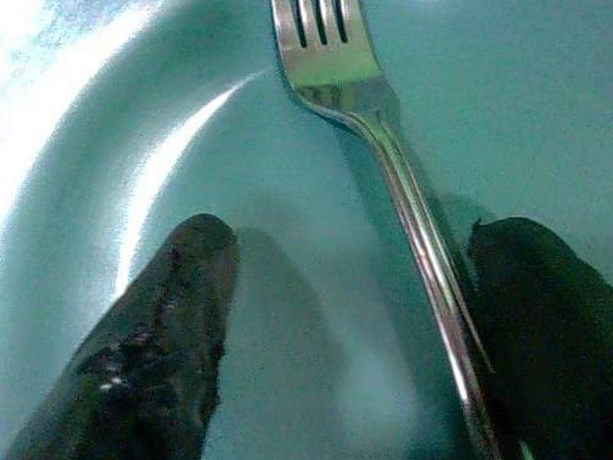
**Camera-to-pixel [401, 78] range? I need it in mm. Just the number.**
119

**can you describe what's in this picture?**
a shiny metal fork lies on a smooth teal surface, with two dark gripper fingers reaching in from the bottom.

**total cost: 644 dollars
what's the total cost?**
644 dollars

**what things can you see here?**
a metal fork, a greenish-blue surface that looks like a plate or dish, and two dark gripper fingers.

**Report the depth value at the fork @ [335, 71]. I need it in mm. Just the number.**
117

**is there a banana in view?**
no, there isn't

